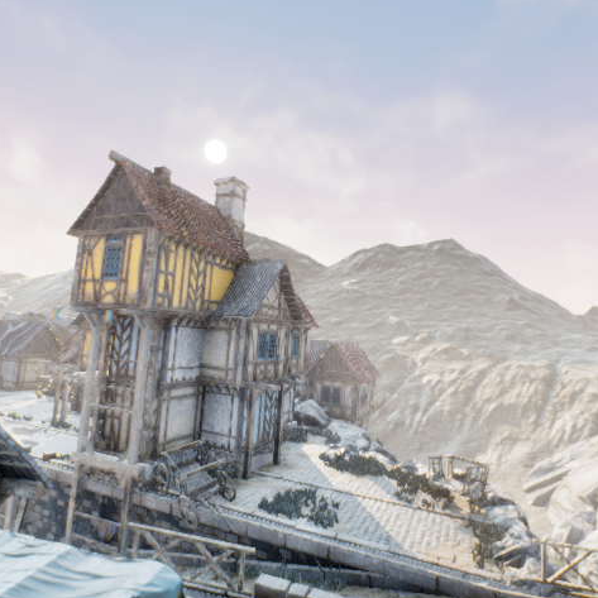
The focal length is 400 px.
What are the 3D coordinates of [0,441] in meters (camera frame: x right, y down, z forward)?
(-4.58, 2.18, 6.24)

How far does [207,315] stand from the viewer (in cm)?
1823

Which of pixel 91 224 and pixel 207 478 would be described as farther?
pixel 91 224

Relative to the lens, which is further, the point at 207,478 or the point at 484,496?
the point at 484,496

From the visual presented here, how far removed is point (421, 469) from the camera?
20.0 metres

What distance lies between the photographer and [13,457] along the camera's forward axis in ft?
21.7

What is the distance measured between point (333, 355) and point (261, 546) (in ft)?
65.7

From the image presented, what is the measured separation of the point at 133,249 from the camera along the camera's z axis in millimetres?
15462

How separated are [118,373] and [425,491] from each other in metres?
14.1

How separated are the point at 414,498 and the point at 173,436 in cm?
1022

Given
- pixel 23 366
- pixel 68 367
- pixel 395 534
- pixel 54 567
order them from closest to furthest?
pixel 54 567 → pixel 395 534 → pixel 68 367 → pixel 23 366

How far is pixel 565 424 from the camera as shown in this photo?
160 ft

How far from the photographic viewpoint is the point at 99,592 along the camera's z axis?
498cm

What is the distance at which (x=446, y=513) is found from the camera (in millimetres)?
15430

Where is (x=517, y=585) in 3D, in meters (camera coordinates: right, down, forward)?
(5.79, 7.61, 10.95)

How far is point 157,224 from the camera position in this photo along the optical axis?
48.6ft

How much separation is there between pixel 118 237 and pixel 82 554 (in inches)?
491

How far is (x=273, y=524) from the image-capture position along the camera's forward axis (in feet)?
44.8

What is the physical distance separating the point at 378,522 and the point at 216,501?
5.84 metres

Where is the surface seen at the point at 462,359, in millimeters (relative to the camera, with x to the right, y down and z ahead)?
(28998, 10740, 72560)

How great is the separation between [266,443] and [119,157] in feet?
47.2

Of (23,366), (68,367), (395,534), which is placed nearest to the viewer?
(395,534)
